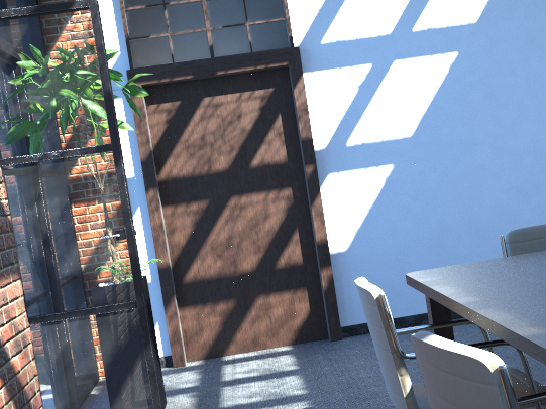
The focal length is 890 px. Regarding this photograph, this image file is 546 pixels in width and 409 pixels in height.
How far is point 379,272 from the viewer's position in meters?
7.44

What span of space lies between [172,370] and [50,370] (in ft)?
8.36

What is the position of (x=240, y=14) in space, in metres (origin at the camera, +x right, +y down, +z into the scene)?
(-0.26, -1.54, 7.30)

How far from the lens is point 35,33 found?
4.70 meters

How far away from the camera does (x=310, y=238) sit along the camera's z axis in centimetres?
747

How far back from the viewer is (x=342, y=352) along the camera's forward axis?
22.5 feet

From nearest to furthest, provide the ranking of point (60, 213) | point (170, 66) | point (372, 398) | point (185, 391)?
1. point (60, 213)
2. point (372, 398)
3. point (185, 391)
4. point (170, 66)

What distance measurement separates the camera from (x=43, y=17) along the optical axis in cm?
469

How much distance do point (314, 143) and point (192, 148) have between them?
1.01 metres

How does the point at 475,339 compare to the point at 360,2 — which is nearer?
the point at 475,339

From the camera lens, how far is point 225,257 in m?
7.44

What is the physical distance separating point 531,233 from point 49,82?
9.00 ft

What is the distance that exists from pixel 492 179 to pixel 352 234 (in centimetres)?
127

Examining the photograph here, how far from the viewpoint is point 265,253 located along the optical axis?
745 centimetres

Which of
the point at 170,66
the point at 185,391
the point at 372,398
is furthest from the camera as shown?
the point at 170,66

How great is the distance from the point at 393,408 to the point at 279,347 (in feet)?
8.12

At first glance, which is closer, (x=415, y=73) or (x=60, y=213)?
(x=60, y=213)

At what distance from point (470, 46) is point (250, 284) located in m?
2.71

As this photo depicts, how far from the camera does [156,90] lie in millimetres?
7382

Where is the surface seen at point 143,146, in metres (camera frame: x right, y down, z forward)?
(-1.03, -0.46, 7.24)

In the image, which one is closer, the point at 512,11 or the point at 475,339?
the point at 475,339

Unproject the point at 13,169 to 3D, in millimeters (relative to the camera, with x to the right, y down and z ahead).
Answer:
(-1337, -179, 4706)

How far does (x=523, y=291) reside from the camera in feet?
11.6
